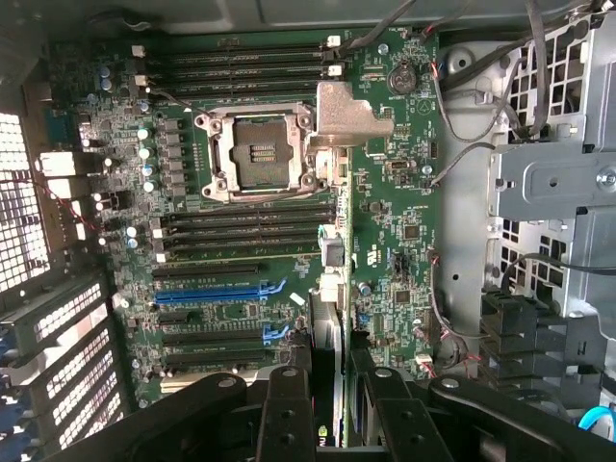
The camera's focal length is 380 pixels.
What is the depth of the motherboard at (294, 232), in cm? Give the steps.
True size ~ 29.2 cm
Edges: (84, 233), (434, 232)
Size in the image = sqrt((434 - 84)**2 + (233 - 232)**2) = 350 px
Distance from the camera = focal length * true size / size in the image = 380 * 29.2 / 350 = 31.7 cm
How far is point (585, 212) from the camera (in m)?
0.247
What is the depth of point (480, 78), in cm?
31.9
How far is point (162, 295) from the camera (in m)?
0.323
